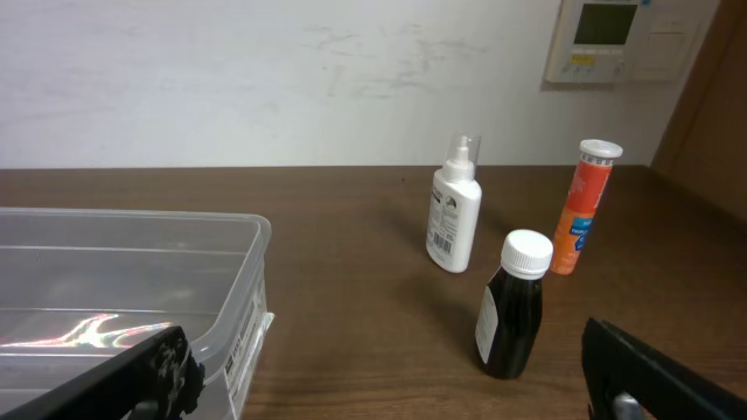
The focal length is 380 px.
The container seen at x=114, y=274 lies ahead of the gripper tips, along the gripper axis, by 0.185 meters.
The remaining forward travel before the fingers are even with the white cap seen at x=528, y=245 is 0.137 meters.
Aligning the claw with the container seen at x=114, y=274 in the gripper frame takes 0.211 meters to the left and 0.106 meters down.
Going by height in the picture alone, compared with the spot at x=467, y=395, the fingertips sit higher.
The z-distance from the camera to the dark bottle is 0.256 meters.
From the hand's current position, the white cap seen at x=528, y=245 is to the right.
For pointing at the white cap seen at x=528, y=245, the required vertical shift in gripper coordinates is down.
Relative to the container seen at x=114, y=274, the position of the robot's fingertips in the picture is lower.
